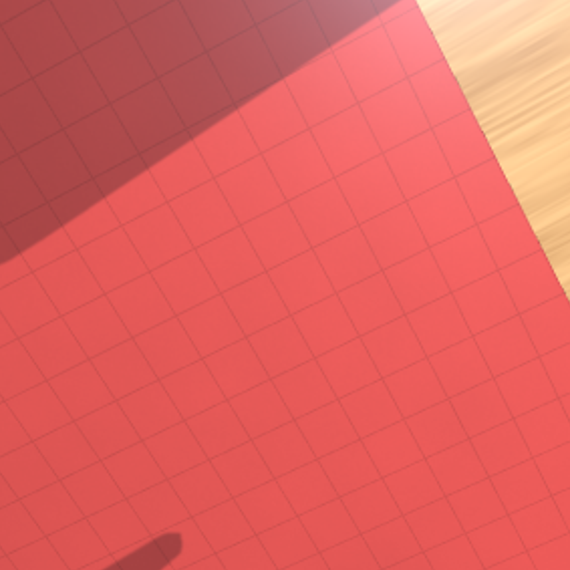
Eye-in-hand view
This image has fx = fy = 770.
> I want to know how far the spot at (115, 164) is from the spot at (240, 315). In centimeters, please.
about 4.0 cm
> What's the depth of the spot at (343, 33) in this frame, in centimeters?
about 15.1 cm
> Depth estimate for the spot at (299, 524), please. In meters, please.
about 0.181 m
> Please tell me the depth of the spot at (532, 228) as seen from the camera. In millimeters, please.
about 157 mm
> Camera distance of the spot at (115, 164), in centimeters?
about 16.2 cm
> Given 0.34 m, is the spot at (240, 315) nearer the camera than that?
yep
